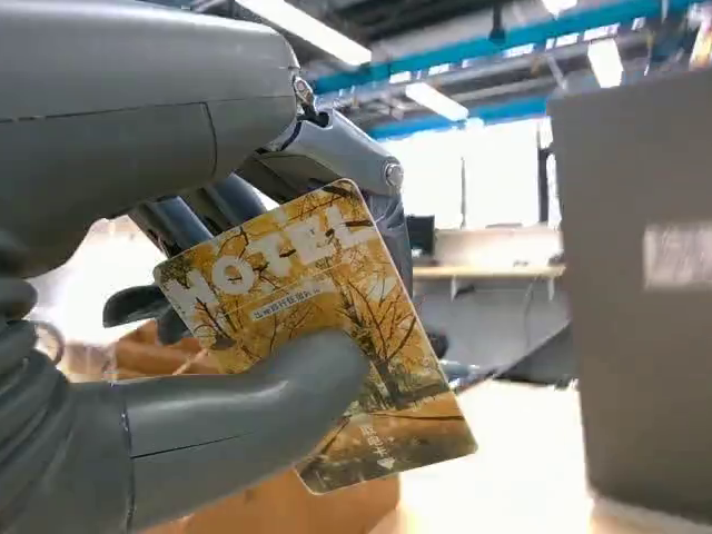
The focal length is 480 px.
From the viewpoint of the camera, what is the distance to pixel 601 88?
209mm

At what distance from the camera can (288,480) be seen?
21.0 cm

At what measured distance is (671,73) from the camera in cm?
19.3

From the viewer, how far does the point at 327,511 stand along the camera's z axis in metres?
0.233

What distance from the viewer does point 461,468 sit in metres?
0.335

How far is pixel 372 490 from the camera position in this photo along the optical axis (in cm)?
26.2

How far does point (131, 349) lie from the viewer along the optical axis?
1.080ft

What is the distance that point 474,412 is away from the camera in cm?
44.9
